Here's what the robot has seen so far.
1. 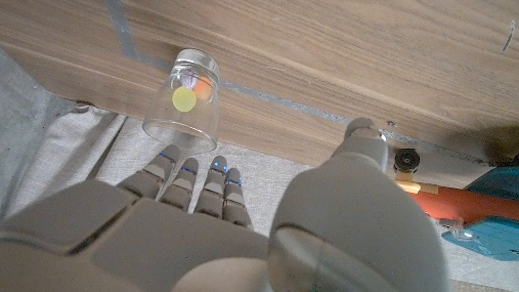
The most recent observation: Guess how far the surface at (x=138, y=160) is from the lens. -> Around 52.6 centimeters.
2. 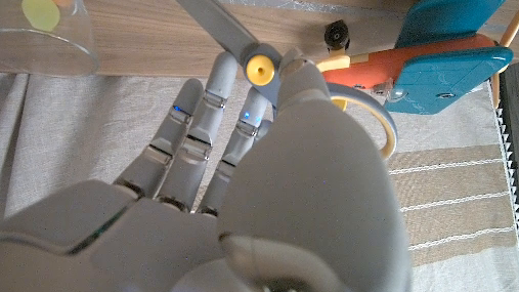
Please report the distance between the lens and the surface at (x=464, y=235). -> Around 77.8 centimeters.
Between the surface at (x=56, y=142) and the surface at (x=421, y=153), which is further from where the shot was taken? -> The surface at (x=421, y=153).
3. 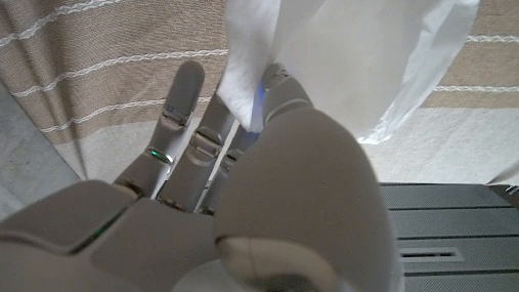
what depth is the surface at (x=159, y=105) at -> Around 58.1 centimeters.
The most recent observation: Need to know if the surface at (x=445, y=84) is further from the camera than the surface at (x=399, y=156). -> No.
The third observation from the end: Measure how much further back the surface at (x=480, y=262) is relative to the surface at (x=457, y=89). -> Around 45.6 centimeters.
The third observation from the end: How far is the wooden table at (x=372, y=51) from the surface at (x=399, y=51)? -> Around 2.6 centimeters.
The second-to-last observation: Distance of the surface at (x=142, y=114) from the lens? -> Around 50.5 centimeters.
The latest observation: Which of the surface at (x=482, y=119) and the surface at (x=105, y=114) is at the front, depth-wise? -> The surface at (x=105, y=114).
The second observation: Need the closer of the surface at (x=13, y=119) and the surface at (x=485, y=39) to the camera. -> The surface at (x=485, y=39).
